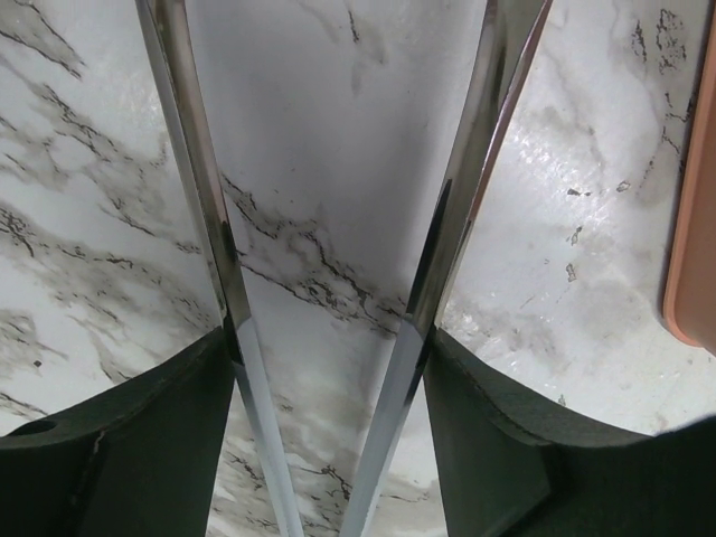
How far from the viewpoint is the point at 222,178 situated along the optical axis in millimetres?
126

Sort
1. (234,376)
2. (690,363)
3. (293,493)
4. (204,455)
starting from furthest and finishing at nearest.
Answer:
(293,493)
(690,363)
(234,376)
(204,455)

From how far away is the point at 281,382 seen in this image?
161 millimetres

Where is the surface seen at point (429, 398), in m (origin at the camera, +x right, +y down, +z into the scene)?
(0.020, 0.036, 0.135)

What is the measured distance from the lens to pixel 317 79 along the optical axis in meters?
0.12

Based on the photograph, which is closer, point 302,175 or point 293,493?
point 302,175

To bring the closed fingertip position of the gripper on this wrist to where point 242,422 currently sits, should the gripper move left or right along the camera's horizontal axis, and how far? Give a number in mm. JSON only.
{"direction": "left", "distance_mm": 32}

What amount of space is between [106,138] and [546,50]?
10.9 centimetres

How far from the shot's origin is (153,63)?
0.368 ft

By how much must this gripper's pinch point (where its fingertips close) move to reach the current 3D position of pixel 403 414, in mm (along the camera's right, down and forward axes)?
(25, 30, 18)

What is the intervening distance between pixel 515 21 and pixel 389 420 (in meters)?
0.13

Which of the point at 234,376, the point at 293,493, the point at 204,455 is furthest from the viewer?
the point at 293,493

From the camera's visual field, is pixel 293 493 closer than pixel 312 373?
No

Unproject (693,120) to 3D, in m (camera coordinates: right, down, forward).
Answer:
(0.087, -0.039, 0.126)

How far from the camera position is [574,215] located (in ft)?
0.45

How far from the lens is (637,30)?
0.377ft

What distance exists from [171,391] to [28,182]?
7.4 centimetres

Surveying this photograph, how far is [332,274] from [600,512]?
3.92 inches

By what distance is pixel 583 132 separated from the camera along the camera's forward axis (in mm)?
126

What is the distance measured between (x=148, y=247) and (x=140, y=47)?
0.170 ft

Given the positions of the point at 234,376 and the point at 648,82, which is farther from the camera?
the point at 234,376

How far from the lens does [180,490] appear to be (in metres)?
0.10

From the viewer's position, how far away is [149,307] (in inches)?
5.68

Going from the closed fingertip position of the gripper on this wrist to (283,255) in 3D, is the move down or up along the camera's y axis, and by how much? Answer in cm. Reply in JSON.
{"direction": "up", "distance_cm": 2.4}

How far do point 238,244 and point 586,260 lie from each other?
0.335 ft

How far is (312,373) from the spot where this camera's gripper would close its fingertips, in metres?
0.02

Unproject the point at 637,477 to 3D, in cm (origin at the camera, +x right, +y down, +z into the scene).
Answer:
(2.6, 2.0, 4.5)
